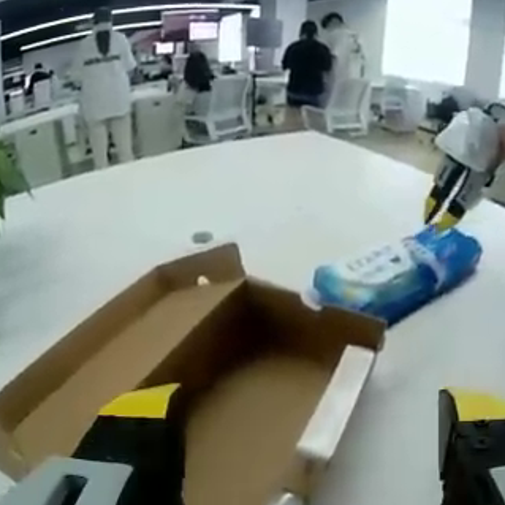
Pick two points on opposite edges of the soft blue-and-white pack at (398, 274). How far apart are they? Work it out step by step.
True size ≈ 9.3 cm
Edge pixels: (388, 245), (412, 310)
Size in the image = √((412 - 388)² + (310 - 245)²) = 69 px
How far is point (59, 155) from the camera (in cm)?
236.8
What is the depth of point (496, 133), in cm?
35.5
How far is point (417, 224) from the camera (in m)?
0.660
